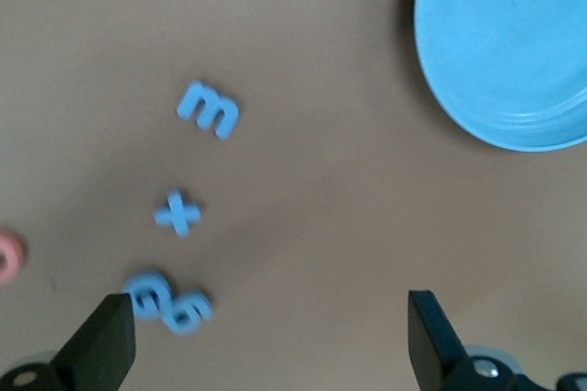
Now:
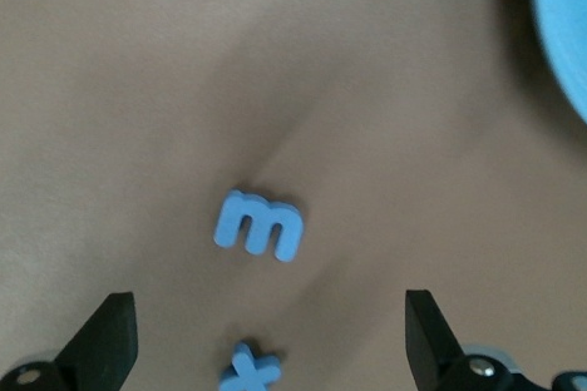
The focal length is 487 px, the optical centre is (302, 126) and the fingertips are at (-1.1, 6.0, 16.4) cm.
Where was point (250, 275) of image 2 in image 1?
[194, 142]
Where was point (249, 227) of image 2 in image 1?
[202, 108]
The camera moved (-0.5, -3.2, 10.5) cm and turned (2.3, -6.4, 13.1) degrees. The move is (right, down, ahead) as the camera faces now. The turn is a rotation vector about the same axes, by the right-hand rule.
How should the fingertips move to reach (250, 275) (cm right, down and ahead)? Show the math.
In image 1: (194, 142)
Lens distortion: small
Without the rotation = (194, 142) rotated by (-2.3, 6.4, -13.1) degrees = (258, 179)
Disparity in y = 179 - 275 = -96 px
Pixels from centre = 179 - 126 = 53 px
Depth = (focal length * move down - pixels from centre * move ahead) / disparity = (487 * (-3.2) - 53 * 10.5) / (-96) = (-1558.4 - 556.5) / (-96) = -2114.9 / (-96) = 22.0 cm
Right of the camera = (x - centre x) * depth / focal length = (250 - 302) * 22.0 / 487 = -2.3 cm
Down from the camera = (y - centre y) * depth / focal length = (275 - 126) * 22.0 / 487 = 6.7 cm
From the fingertips = (right, down, depth) - fingertips = (-2.3, 6.7, 22.0) - (-1.1, 6.0, 16.4) = (-1.2, 0.7, 5.6) cm
If I closed now, would that point be between the fingertips? no
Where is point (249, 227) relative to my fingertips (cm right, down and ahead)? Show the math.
In image 1: (202, 108)
Lens distortion: small
Without the rotation = (202, 108) rotated by (-2.3, 6.4, -13.1) degrees = (258, 144)
Disparity in y = 144 - 227 = -83 px
Pixels from centre = 144 - 126 = 18 px
Depth = (focal length * move down - pixels from centre * move ahead) / disparity = (487 * (-3.2) - 18 * 10.5) / (-83) = (-1558.4 - 189) / (-83) = -1747.4 / (-83) = 21.1 cm
Right of the camera = (x - centre x) * depth / focal length = (249 - 302) * 21.1 / 487 = -2.3 cm
Down from the camera = (y - centre y) * depth / focal length = (227 - 126) * 21.1 / 487 = 4.4 cm
From the fingertips = (right, down, depth) - fingertips = (-2.3, 4.4, 21.1) - (-1.1, 6.0, 16.4) = (-1.2, -1.6, 4.7) cm
If I closed now, would that point be between the fingertips? no
